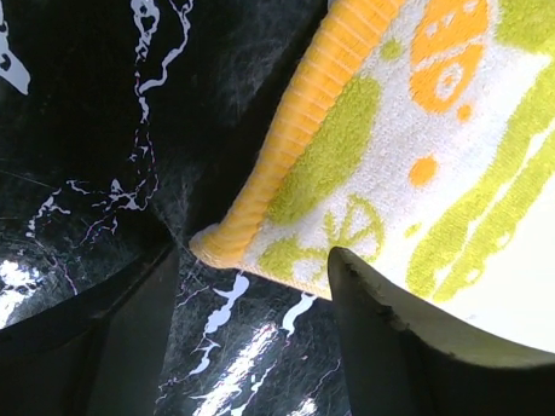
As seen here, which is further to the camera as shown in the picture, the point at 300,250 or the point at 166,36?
the point at 300,250

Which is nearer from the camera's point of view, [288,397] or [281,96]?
[281,96]

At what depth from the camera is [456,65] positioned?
152 mm

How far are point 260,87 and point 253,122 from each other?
11 mm

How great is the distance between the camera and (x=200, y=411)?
0.207 metres

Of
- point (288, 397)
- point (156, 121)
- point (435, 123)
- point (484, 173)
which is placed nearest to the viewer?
point (156, 121)

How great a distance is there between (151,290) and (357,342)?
51 mm

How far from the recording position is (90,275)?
0.144m

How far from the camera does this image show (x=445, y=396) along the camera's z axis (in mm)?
61

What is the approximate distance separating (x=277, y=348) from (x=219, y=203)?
84 millimetres

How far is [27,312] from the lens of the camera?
0.142 metres

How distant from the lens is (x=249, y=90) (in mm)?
129

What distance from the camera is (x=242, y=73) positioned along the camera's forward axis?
4.95 inches

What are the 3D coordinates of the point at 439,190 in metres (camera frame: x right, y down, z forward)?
(0.061, -0.007, 0.182)

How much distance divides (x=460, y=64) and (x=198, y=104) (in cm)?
8.6

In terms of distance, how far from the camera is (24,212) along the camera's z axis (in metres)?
0.124

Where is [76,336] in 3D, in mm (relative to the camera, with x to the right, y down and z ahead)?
(-32, 20, 73)

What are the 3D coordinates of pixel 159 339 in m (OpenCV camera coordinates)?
(-0.032, 0.035, 0.126)

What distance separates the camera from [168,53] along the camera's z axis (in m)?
0.115

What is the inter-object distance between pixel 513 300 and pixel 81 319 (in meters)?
0.238

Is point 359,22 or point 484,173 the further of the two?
point 484,173

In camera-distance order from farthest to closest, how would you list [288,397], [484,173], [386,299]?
[288,397] > [484,173] > [386,299]

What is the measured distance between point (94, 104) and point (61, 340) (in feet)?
0.214
